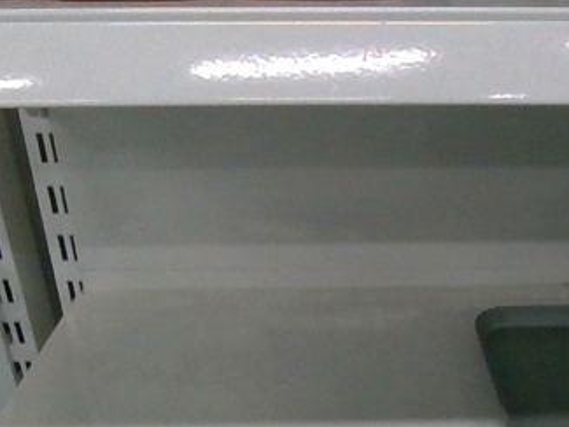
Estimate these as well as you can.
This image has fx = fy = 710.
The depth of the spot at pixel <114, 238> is 678 mm.
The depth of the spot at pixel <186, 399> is 533 mm.
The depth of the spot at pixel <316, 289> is 677 mm.
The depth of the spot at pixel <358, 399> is 517 mm.
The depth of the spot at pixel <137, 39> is 248 mm.
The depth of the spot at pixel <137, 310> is 660 mm.
